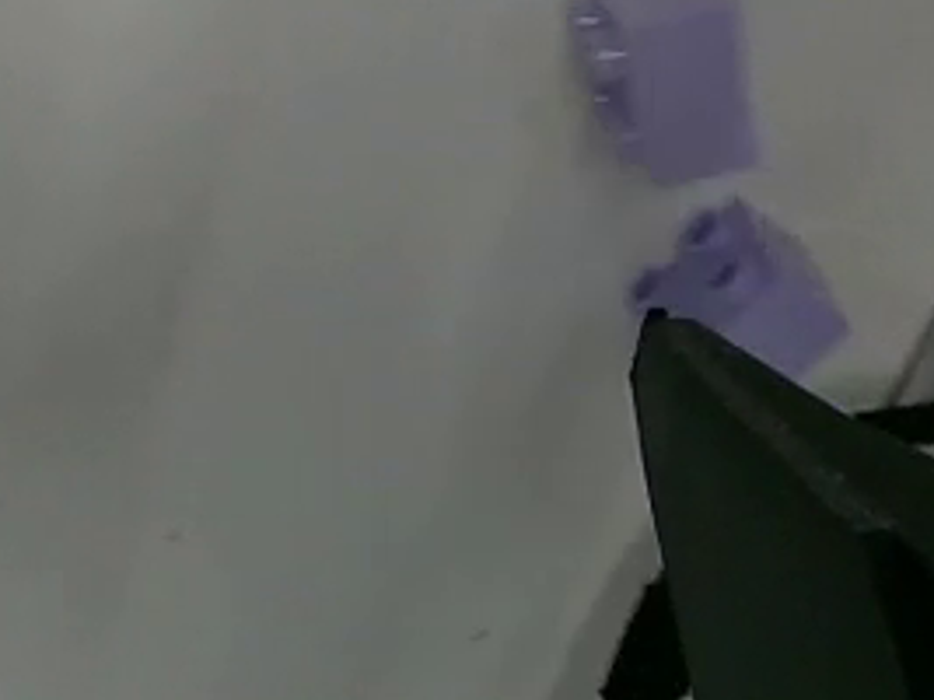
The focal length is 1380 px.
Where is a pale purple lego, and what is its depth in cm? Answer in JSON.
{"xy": [648, 12], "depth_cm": 22.4}
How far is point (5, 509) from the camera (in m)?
0.30
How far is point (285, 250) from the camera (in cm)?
27.4
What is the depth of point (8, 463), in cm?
29.7
